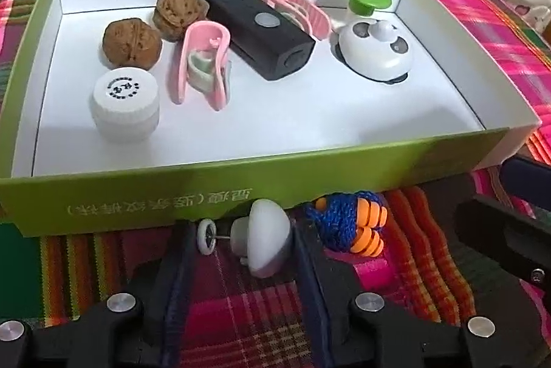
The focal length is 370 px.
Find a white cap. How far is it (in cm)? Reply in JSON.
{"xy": [127, 93], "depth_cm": 13.8}
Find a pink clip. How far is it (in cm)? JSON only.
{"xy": [299, 8], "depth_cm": 21.2}
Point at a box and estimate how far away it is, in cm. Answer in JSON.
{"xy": [322, 129], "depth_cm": 16.8}
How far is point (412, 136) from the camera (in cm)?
17.5
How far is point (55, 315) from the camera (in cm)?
10.1
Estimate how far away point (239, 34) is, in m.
0.179
